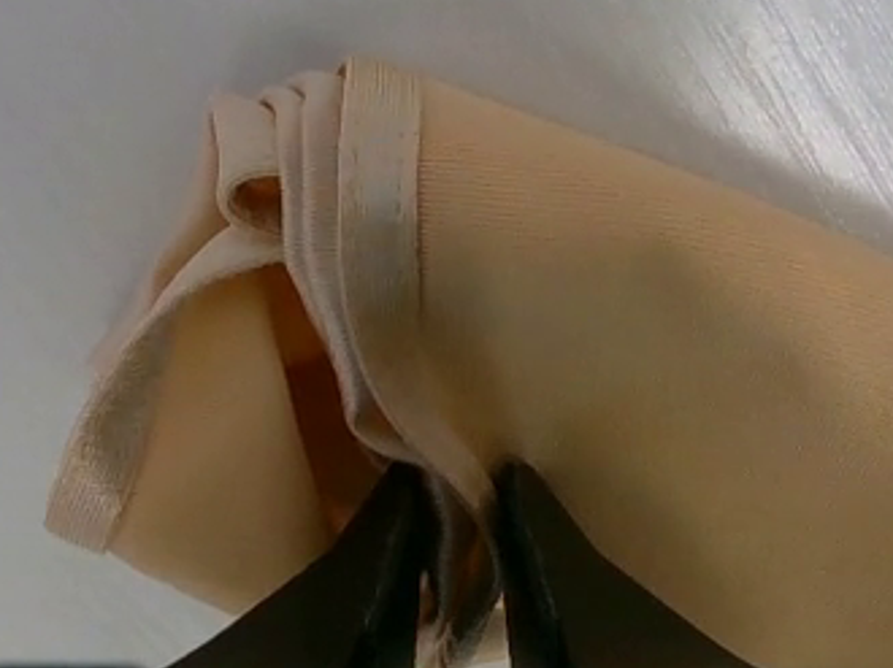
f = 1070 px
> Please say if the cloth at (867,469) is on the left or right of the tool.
right
